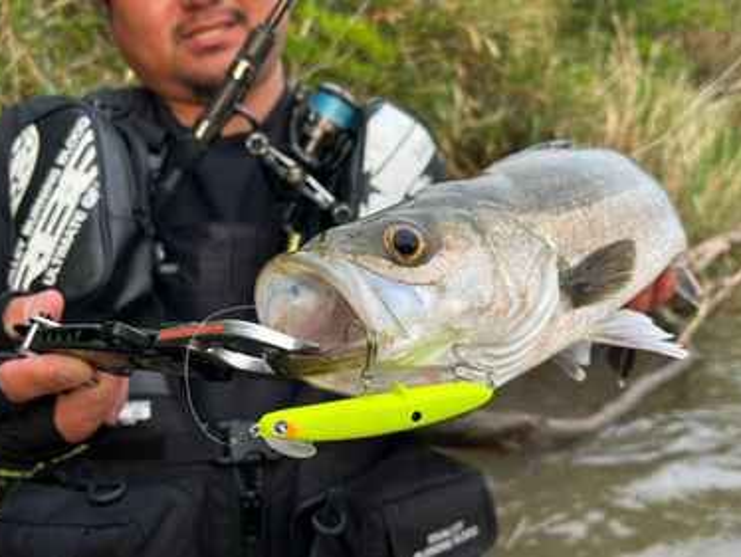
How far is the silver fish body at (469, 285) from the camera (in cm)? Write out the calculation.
Edge pixels: (257, 279), (687, 246)
Actual size ≈ 22.8 cm
Size in pixels = √((687 - 257)² + (279 - 246)²) = 431 px
Focal length ≈ 1370 px
Distance = focal length · actual size / size in pixels = 1370 · 22.8 / 431 = 72.5 cm
